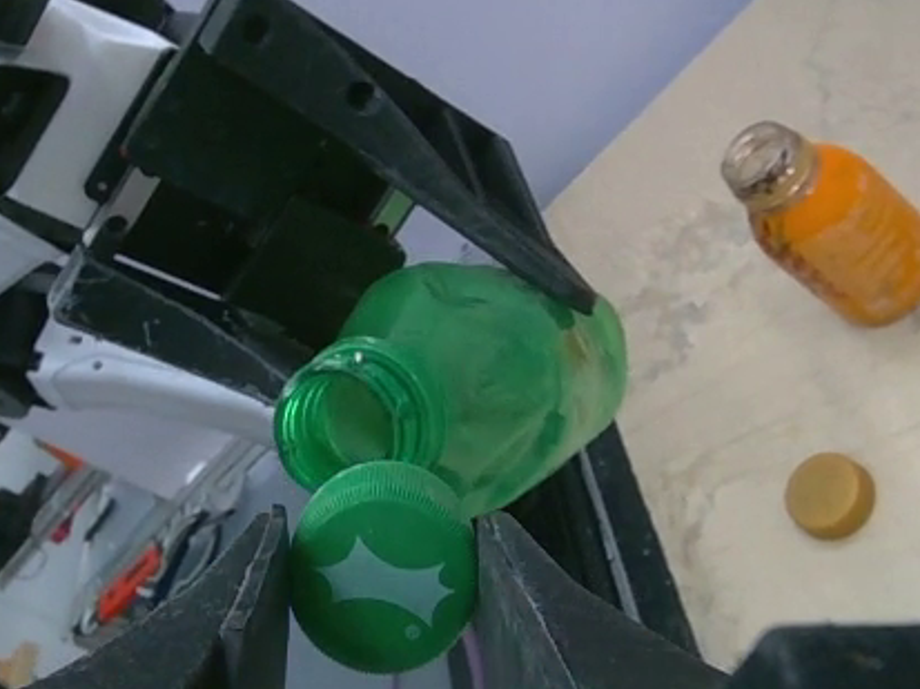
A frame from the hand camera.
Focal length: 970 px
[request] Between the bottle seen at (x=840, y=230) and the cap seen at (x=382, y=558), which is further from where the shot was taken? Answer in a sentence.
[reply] Between the cap seen at (x=382, y=558) and the bottle seen at (x=840, y=230), the object deeper in the scene is the bottle.
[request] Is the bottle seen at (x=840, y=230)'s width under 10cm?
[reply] Yes.
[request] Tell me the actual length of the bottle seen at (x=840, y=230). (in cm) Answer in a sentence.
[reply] Lengthwise, the bottle seen at (x=840, y=230) comes in at around 12.3cm.
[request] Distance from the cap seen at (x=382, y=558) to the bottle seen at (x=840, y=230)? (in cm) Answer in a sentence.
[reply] Between the bottle seen at (x=840, y=230) and the cap seen at (x=382, y=558), the distance is 37.9cm.
